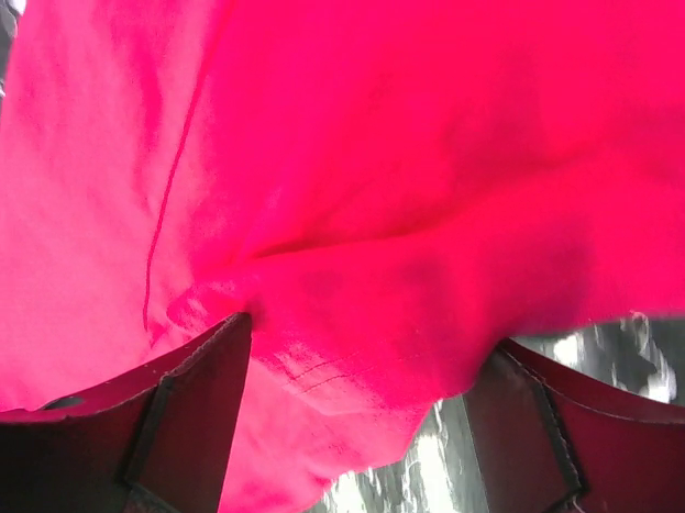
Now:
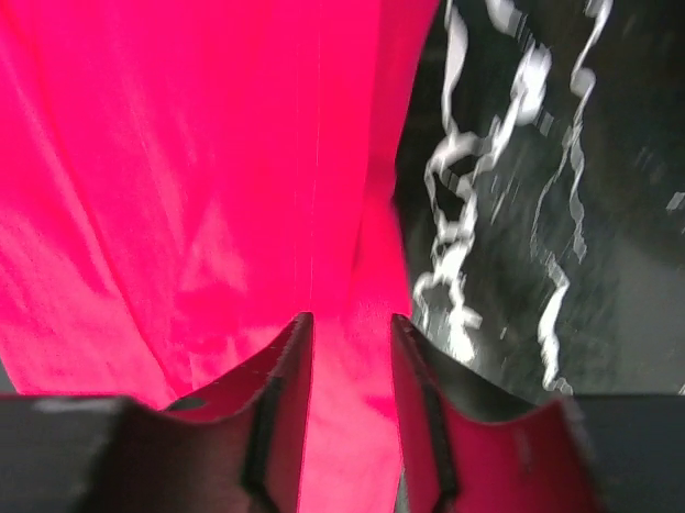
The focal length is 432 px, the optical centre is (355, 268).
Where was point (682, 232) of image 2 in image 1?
out of view
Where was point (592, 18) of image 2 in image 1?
out of view
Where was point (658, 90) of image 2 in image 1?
out of view
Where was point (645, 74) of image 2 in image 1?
out of view
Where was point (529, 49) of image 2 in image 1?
out of view
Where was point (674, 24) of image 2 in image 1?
out of view
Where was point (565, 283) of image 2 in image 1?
out of view
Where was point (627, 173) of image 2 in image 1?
out of view
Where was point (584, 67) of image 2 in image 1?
out of view
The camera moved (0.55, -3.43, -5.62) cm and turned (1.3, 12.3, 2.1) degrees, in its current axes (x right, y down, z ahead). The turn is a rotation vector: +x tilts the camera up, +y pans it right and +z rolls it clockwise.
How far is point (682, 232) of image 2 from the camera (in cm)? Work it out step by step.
Same point in image 1: out of view, so can't triangulate
Depth ≈ 16.4 cm
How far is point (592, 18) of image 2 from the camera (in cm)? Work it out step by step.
Same point in image 1: out of view, so can't triangulate
Depth ≈ 14.1 cm
